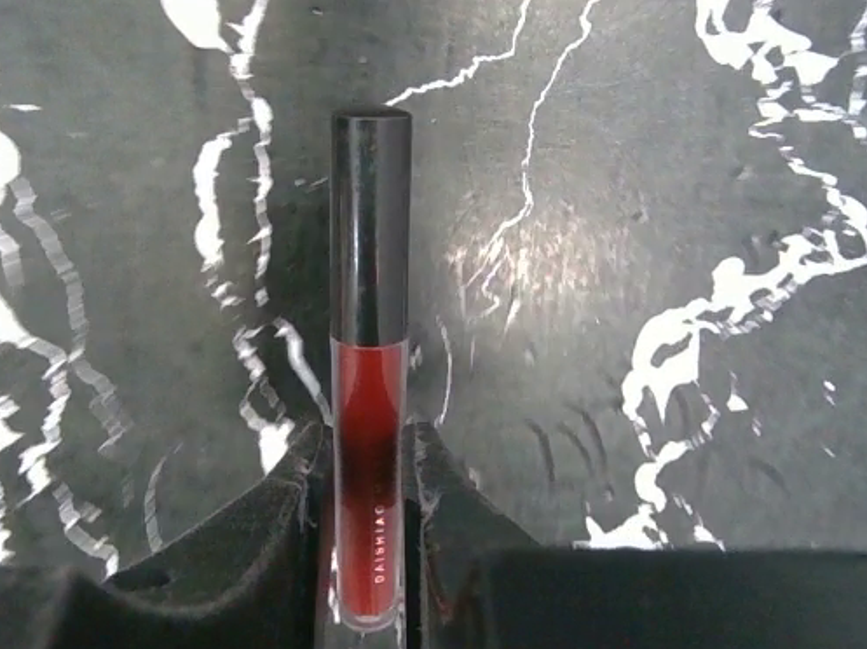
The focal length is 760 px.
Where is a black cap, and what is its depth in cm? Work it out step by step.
Position in the image: (372, 131)
Endpoints: (366, 346), (372, 107)
Span in the image = sqrt((372 - 366)**2 + (346 - 107)**2) = 239 px
Physical span ~ 4.0 cm
Distance = focal length * physical span / span in the image = 760 * 4.0 / 239 = 12.7 cm
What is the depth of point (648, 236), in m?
0.160
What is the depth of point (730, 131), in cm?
15.1
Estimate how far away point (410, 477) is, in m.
0.111
